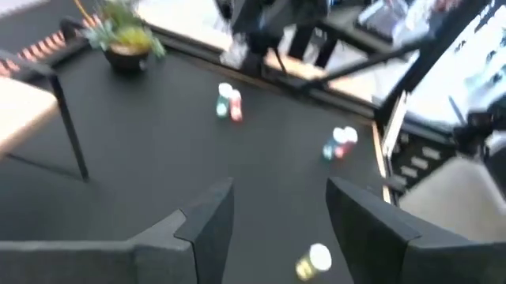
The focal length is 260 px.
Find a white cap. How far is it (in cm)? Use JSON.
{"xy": [320, 257], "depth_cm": 32.5}
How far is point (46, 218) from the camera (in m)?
0.327
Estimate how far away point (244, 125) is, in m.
0.540
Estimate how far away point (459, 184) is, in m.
1.834
